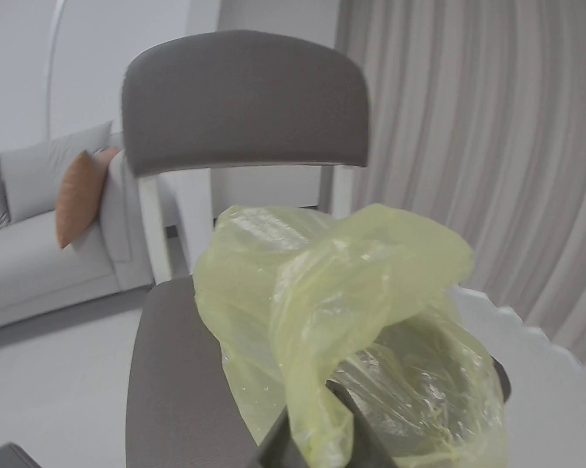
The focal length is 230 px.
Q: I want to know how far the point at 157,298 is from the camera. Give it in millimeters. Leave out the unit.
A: 320
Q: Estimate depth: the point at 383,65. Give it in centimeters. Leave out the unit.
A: 132.3
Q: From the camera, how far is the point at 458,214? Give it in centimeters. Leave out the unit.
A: 107.2
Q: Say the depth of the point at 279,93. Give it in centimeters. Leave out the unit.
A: 31.8
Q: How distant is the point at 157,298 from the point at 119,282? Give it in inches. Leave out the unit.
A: 26.3
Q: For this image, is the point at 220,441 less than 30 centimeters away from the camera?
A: yep
